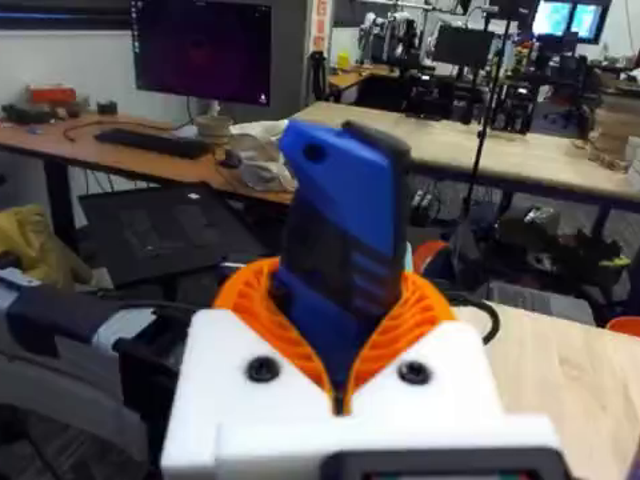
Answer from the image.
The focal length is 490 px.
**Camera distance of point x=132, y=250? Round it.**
0.8 m

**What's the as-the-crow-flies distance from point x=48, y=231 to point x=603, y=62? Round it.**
5.7 m

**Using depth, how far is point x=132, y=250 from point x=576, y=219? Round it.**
2.7 m

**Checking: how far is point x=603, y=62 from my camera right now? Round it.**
5.2 m

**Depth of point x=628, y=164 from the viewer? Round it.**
1.9 m

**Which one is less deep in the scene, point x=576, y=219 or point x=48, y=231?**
point x=48, y=231

